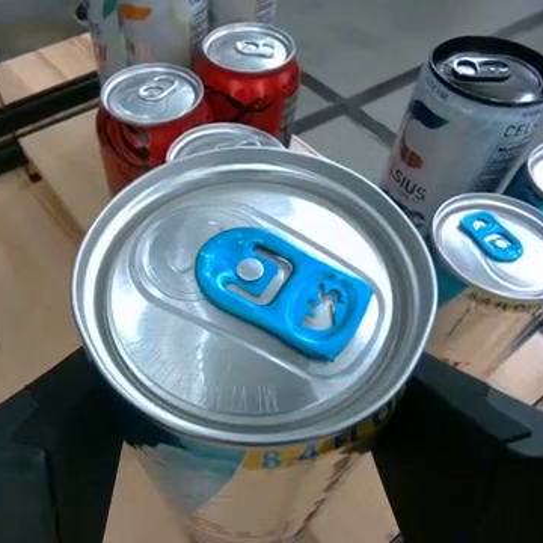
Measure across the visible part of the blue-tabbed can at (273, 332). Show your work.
Actual size ≈ 4.7 cm
Endpoints: (121, 399), (432, 263)
Apparent size = √((432 - 121)² + (399 - 263)²) = 339 px
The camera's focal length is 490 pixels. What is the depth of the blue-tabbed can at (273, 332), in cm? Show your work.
Depth = focal length · actual size / apparent size = 490 · 4.7 / 339 = 6.8 cm
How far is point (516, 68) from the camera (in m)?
0.215
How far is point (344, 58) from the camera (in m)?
2.119
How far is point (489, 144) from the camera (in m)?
0.210
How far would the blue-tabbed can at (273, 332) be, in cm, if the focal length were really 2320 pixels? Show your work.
Depth = focal length · actual size / apparent size = 2320 · 4.7 / 339 = 32.2 cm
